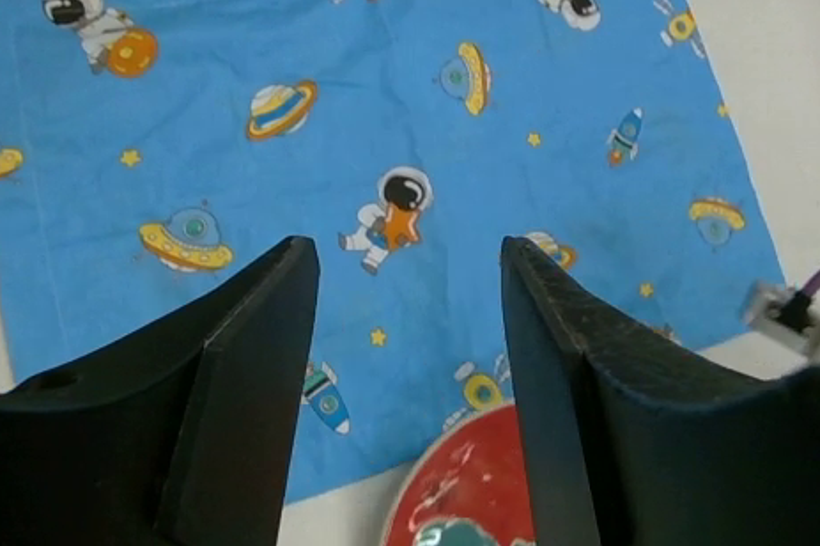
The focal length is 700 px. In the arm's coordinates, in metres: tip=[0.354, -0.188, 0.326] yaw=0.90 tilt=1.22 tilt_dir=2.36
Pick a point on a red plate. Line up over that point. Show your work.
Red plate: at (459, 522)
Where the gripper would land: (272, 348)
Gap right in the picture ≈ 0.119 m
Gap up in the picture ≈ -0.103 m
Picture right, in the arm's axes = (cos(yaw), sin(yaw)) = (cos(0.90), sin(0.90)) = (0.622, 0.783)
Picture up, in the arm's axes = (-sin(yaw), cos(yaw)) = (-0.783, 0.622)
Move = gap right × picture right + gap up × picture up = 0.119 × (0.622, 0.783) + (-0.103) × (-0.783, 0.622) = (0.155, 0.029) m
Goal = tip + move = (0.354, -0.188) + (0.155, 0.029) = (0.509, -0.159) m
Distance to move = √(0.155² + 0.029²) = 0.158 m
Already lined up (within 0.02 m)? 0.158 ≥ 0.02, so no
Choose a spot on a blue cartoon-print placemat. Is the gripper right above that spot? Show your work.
Blue cartoon-print placemat: at (410, 101)
Where the gripper would land: (272, 348)
Gap right in the picture ≈ 0.086 m
Gap up in the picture ≈ 0.176 m
Picture right, in the arm's axes = (cos(yaw), sin(yaw)) = (cos(0.90), sin(0.90)) = (0.622, 0.783)
Picture up, in the arm's axes = (-sin(yaw), cos(yaw)) = (-0.783, 0.622)
Move = gap right × picture right + gap up × picture up = 0.086 × (0.622, 0.783) + 0.176 × (-0.783, 0.622) = (-0.084, 0.177) m
Goal = tip + move = (0.354, -0.188) + (-0.084, 0.177) = (0.270, -0.011) m
Distance to move = √((-0.084)² + 0.177²) = 0.196 m
Lined up (within 0.02 m)? 0.196 ≥ 0.02, so no
